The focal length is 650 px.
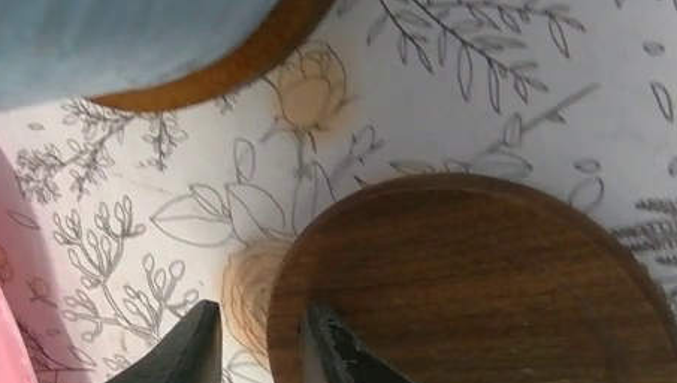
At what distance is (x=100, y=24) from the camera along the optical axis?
8.9 cm

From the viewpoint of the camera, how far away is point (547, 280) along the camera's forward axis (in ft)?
0.421

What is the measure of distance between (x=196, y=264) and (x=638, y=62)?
111mm

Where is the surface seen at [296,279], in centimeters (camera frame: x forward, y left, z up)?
(14.8, 1.0, -2.0)

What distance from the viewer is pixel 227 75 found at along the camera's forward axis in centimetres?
13.9

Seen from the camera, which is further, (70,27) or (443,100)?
(443,100)

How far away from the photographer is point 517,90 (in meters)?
0.128

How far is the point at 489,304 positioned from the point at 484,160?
29 millimetres

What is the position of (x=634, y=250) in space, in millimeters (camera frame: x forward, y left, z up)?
(128, -55, -11)

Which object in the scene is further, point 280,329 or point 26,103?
point 280,329

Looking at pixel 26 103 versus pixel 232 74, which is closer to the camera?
pixel 26 103

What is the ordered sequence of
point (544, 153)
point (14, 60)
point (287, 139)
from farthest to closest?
point (287, 139) → point (544, 153) → point (14, 60)

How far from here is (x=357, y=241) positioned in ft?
0.458

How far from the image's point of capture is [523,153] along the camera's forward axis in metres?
0.131

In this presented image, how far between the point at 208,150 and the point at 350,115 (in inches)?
1.53

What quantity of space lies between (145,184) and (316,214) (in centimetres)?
5.0

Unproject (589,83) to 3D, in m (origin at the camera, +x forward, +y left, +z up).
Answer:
(0.123, -0.045, 0.019)

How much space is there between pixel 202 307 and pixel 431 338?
49 millimetres

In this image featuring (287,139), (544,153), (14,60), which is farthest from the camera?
(287,139)

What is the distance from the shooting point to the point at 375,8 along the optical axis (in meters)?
0.134

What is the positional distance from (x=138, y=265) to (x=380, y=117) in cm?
8.4

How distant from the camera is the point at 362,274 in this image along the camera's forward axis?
141mm

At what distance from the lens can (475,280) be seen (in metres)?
0.133
